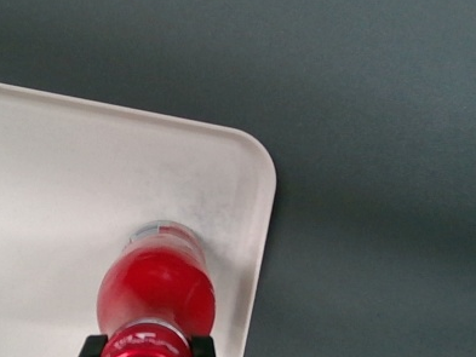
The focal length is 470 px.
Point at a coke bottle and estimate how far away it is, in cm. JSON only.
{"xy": [155, 298], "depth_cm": 16.4}
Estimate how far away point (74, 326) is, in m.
0.310
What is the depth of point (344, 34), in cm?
32.2
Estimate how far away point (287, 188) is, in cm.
31.7
